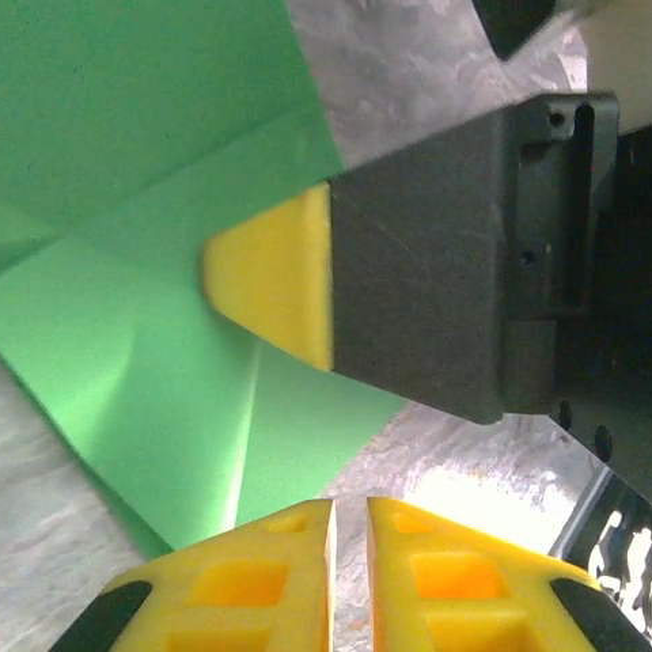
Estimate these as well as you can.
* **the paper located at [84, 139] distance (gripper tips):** 3.5 inches
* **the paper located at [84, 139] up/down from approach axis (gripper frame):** up by 2.4 inches
